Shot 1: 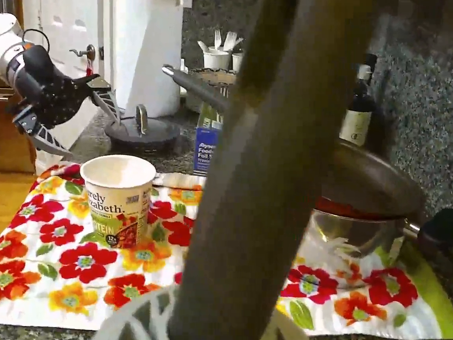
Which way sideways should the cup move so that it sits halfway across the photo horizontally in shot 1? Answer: right
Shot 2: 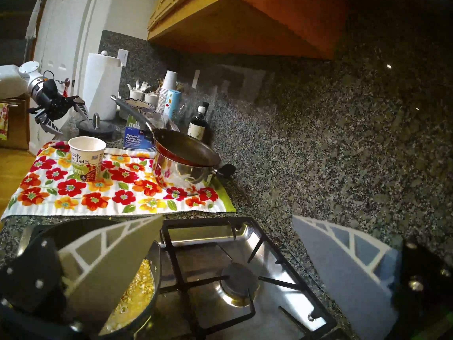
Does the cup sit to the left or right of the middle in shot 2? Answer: left
